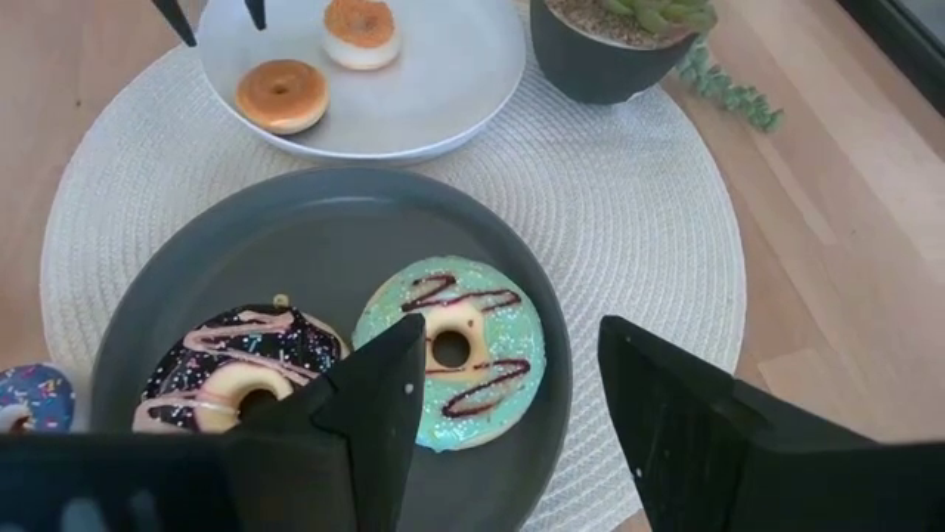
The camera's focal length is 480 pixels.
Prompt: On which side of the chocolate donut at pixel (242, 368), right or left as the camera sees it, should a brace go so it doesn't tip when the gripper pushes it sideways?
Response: Left

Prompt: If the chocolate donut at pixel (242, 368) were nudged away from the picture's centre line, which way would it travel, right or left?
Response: Left

